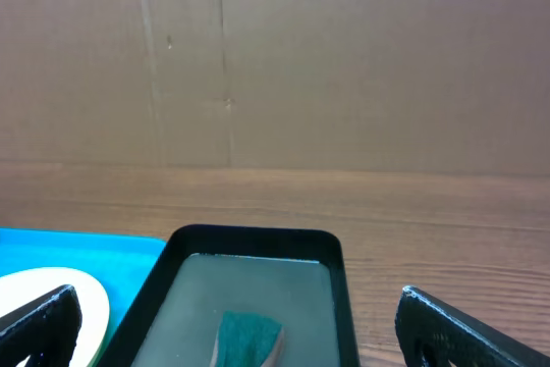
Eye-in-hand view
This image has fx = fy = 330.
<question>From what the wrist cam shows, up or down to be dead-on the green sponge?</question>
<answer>down</answer>
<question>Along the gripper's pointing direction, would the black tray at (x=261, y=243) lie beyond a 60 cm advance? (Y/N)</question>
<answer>N</answer>
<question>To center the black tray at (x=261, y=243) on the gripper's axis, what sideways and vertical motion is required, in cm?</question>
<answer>right 2.7 cm, then down 15.3 cm</answer>
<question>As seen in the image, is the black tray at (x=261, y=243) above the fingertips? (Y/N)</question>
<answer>Y</answer>
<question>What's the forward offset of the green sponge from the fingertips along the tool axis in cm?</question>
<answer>11.2 cm</answer>
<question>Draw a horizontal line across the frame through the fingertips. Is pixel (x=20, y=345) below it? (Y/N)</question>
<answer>Y</answer>
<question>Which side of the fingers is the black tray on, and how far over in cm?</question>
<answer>right 2.7 cm</answer>
